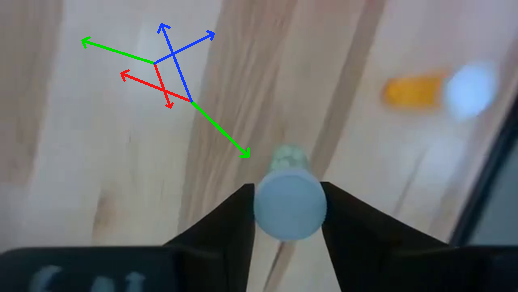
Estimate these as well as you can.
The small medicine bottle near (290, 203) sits 2 cm from the gripper's fingertips.
